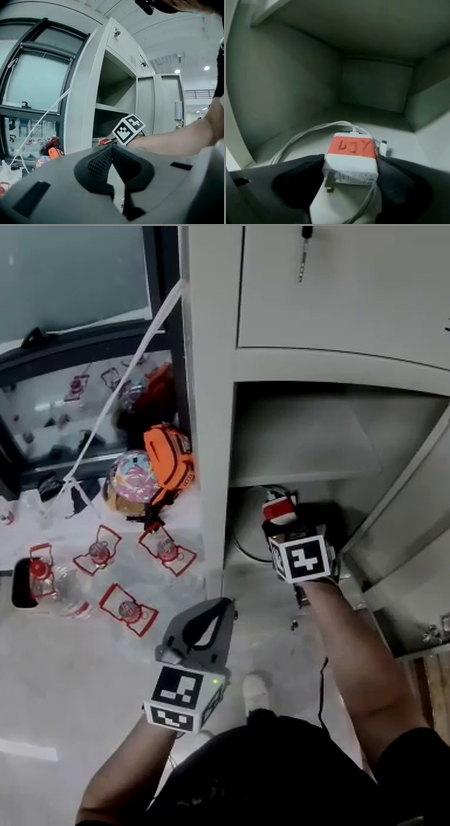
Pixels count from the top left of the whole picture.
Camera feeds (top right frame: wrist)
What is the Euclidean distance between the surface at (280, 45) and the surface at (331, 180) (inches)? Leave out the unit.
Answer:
8.3
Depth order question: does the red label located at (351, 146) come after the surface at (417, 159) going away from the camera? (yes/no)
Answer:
no
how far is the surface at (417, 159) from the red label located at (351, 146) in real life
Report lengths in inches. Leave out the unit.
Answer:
5.6
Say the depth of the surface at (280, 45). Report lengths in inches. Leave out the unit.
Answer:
5.2
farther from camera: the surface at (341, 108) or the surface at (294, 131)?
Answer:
surface at (341, 108)
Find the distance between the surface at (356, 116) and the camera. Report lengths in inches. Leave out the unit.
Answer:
11.7
